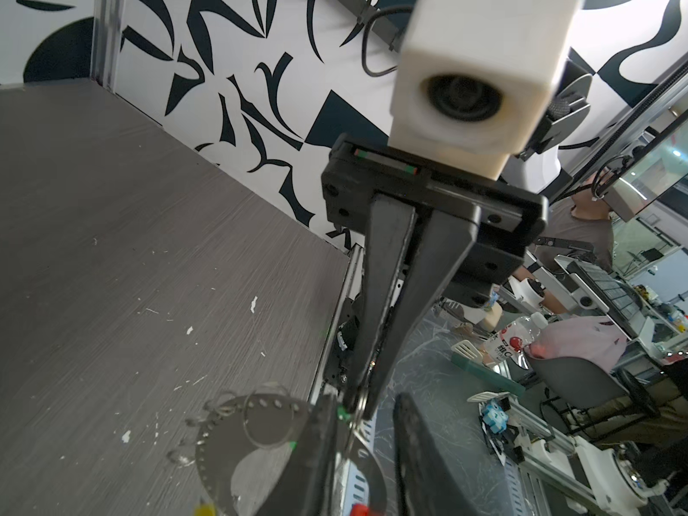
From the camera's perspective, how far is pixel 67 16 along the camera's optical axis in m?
0.599

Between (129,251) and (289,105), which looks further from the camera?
(289,105)

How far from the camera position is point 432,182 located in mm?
131

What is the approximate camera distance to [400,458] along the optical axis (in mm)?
88

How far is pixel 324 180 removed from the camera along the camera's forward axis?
0.137m

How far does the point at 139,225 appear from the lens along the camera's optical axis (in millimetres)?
518

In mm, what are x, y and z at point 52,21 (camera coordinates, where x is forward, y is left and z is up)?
(582, 561, 428)

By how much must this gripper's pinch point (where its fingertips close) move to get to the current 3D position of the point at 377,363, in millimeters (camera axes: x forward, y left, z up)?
(13, -7, 10)

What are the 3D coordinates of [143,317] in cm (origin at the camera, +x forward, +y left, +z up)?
(43.5, 28.2, -7.7)

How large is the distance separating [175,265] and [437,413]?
571 mm

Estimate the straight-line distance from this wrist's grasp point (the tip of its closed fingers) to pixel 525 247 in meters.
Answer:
0.105

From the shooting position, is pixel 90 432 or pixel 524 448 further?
pixel 524 448

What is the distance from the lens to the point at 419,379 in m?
0.640

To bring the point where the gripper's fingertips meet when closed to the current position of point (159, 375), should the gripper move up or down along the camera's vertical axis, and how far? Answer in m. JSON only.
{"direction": "down", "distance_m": 0.095}

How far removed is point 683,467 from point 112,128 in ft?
4.568

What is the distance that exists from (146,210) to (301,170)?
0.355m

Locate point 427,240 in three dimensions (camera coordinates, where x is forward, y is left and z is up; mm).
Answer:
(119, -36, 7)

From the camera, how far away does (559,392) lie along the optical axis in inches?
48.60

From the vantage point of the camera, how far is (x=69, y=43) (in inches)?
24.75

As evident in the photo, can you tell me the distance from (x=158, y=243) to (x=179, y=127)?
401 millimetres

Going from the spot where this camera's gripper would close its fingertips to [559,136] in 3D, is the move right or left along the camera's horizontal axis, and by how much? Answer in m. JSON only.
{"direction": "right", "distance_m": 0.168}

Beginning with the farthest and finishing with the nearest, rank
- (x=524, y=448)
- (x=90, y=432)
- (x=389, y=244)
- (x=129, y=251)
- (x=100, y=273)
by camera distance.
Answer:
(x=524, y=448), (x=129, y=251), (x=100, y=273), (x=90, y=432), (x=389, y=244)

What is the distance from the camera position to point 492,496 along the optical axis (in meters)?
0.547

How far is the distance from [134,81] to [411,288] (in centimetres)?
91.6

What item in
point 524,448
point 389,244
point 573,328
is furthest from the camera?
point 573,328

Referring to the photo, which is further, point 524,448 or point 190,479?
point 524,448

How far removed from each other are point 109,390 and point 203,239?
0.897ft
